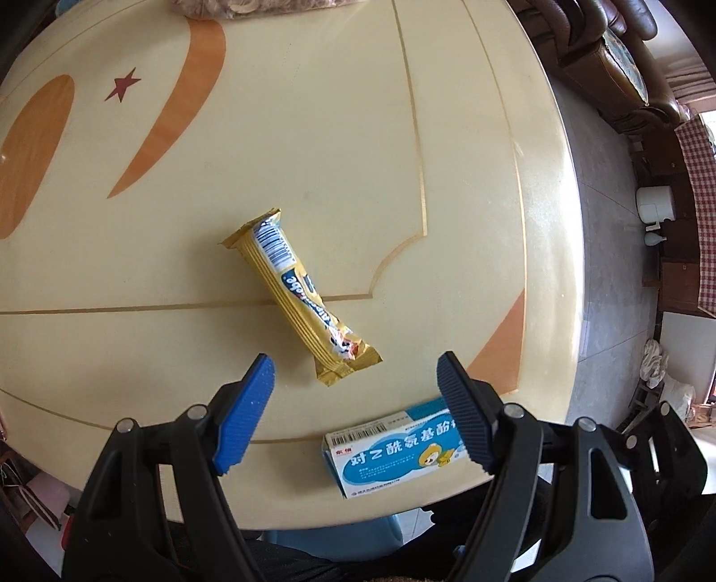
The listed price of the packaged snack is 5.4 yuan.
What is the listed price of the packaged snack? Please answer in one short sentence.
The listed price of the packaged snack is 5.4 yuan.

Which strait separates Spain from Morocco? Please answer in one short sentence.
The Strait of Gibraltar separates Spain from Morocco.

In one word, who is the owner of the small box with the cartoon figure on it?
Unknown

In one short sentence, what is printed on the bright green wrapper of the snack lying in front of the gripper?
The wrapper is not green but golden yellow, and it bears a barcode and blue-and-white lettering.

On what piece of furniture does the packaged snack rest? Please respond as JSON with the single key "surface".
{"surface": "table"}

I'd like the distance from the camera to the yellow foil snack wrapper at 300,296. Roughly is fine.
~14 centimetres

